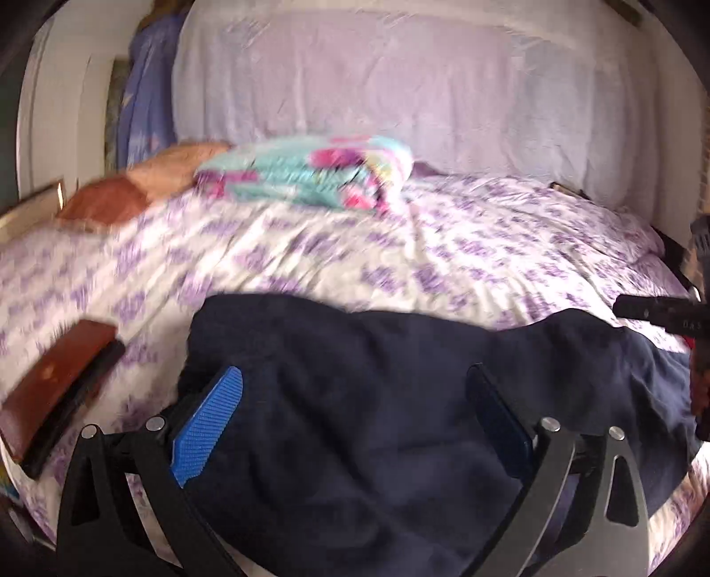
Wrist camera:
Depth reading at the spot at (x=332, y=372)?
approximately 130 millimeters
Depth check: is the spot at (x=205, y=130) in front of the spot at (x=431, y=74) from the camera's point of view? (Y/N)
N
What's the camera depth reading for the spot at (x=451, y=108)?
approximately 664 millimeters
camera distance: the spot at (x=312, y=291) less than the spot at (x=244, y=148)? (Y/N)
Y
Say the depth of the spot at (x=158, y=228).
approximately 339 millimeters
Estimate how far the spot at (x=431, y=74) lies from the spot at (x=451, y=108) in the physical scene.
approximately 129 millimeters
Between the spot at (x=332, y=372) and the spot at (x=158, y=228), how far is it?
approximately 385 millimeters
